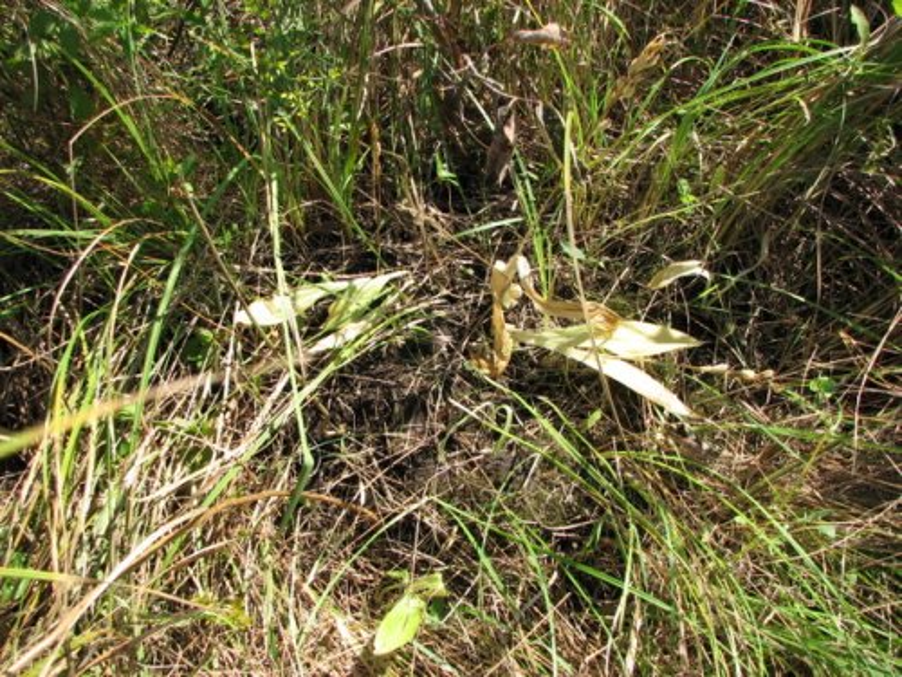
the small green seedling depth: 932mm
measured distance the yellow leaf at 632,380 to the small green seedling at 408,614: 245mm
